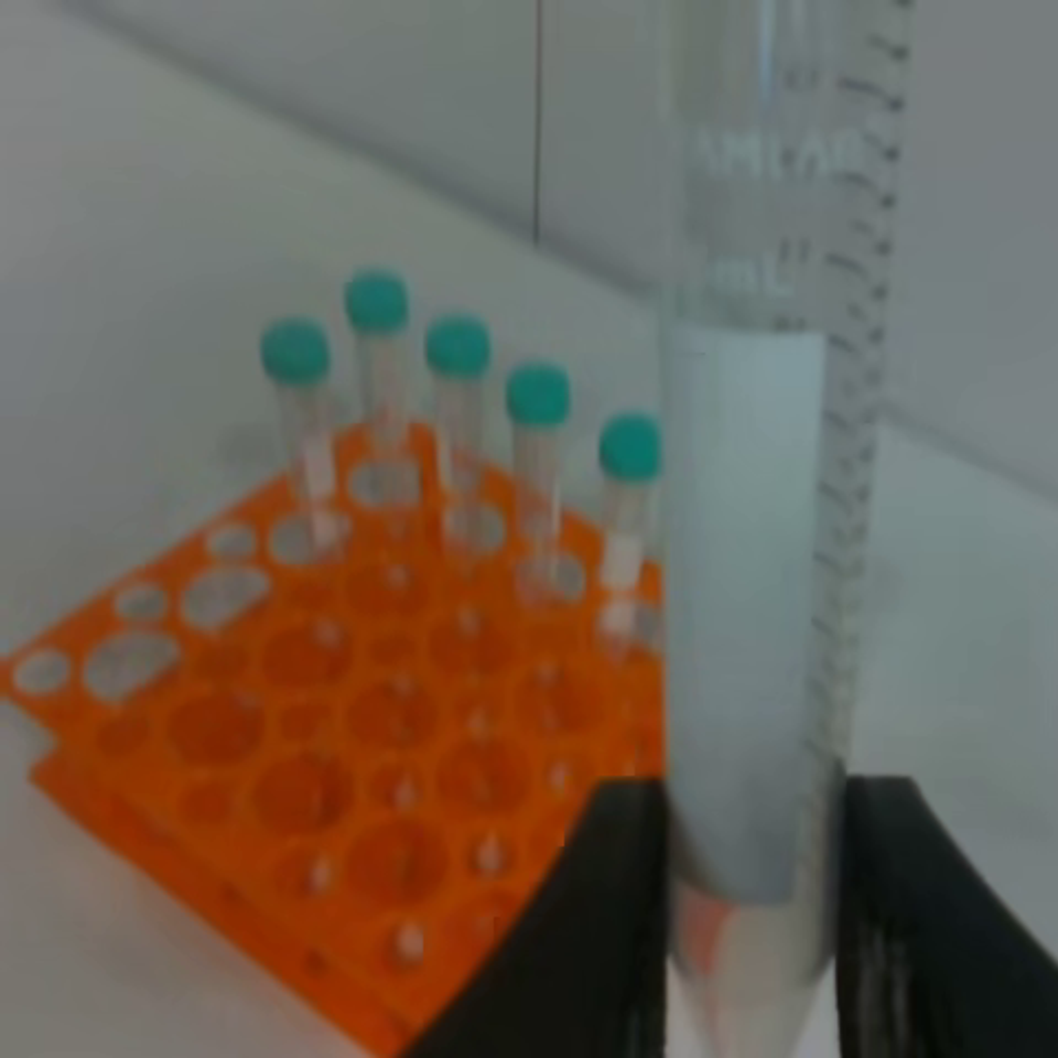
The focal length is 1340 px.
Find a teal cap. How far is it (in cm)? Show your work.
Position in the image: (296, 358)
Opposite edges: (261, 351), (329, 351)
Size in pixels = 329 − 261 = 68 px
Physical size ≈ 2.1 cm
Distance = focal length × physical size ÷ size in pixels = 1340 × 2.1 ÷ 68 = 41.4 cm
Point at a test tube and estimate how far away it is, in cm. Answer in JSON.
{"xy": [536, 395], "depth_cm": 42.8}
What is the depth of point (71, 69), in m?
0.769
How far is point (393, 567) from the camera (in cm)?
46.8
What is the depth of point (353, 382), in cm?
49.0
